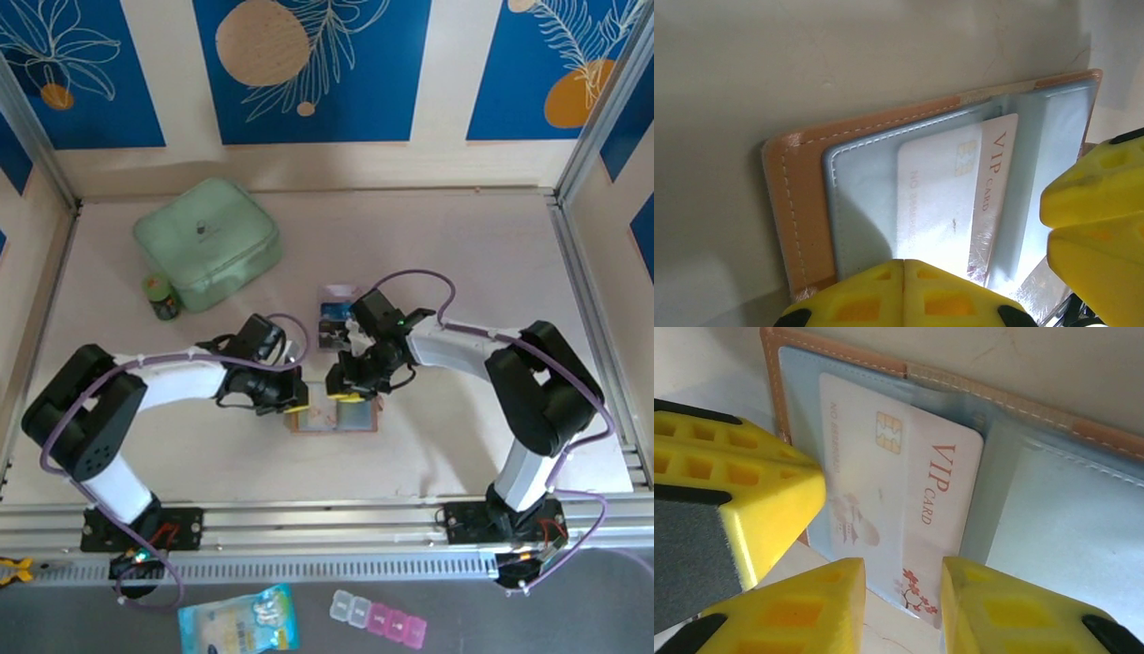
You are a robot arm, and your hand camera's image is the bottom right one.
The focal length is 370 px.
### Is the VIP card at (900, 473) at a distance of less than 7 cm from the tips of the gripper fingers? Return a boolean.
true

